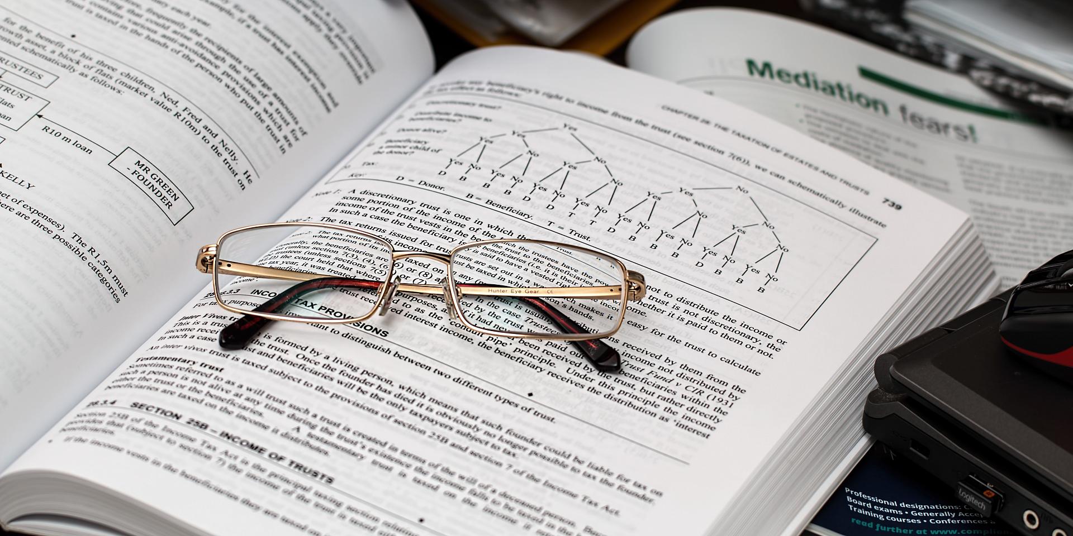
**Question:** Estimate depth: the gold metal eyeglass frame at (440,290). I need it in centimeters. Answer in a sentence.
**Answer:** The estimated depth of the gold metal eyeglass frame at (440,290) from the camera is 33.0 centimeters.

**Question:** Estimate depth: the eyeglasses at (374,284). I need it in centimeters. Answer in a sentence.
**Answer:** The estimated depth of the eyeglasses at (374,284) from the camera is 33.1 centimeters.

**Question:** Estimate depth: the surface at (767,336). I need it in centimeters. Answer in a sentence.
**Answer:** The estimated depth of the surface at (767,336) from the camera is 33.0 centimeters.

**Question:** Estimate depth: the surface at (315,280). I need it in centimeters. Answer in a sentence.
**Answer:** The estimated depth of the surface at (315,280) from the camera is 33.2 centimeters.

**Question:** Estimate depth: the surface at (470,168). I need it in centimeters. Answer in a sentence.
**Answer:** The estimated depth of the surface at (470,168) from the camera is 37.1 centimeters.

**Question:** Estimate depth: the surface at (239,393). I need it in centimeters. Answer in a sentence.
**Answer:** The estimated depth of the surface at (239,393) from the camera is 30.4 centimeters.

